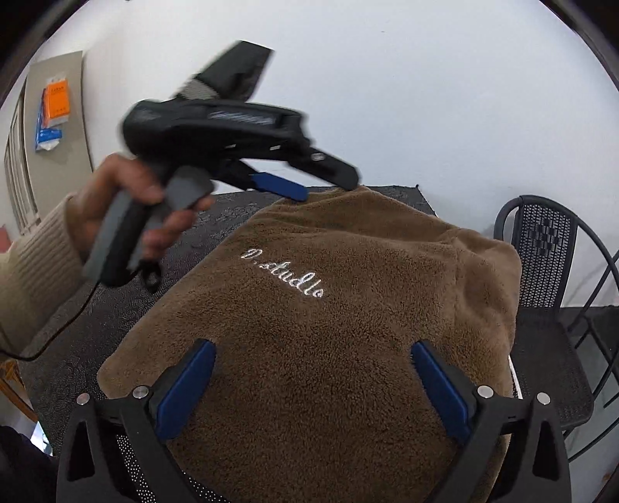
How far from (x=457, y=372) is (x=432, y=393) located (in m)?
0.014

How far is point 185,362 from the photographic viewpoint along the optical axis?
8.3 centimetres

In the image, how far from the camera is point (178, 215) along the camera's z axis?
0.468ft

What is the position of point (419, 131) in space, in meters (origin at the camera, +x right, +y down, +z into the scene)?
(0.282, -0.356, 0.521)

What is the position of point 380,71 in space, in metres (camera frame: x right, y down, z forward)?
(0.172, -0.499, 0.447)

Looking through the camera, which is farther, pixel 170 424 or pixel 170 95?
pixel 170 95

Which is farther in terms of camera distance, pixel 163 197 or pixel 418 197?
pixel 418 197

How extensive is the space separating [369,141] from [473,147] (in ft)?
0.999

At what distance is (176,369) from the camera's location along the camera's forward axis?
7.8 cm

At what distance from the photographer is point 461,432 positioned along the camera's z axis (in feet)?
0.174

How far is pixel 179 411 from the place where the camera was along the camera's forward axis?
66 millimetres

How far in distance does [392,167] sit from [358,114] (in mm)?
176

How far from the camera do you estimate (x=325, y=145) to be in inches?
23.99

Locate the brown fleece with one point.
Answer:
(329, 329)

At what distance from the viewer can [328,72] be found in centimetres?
47.9

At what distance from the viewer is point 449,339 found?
11.5 cm

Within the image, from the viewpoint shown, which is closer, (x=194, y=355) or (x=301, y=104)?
(x=194, y=355)

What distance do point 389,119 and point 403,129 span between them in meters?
0.048
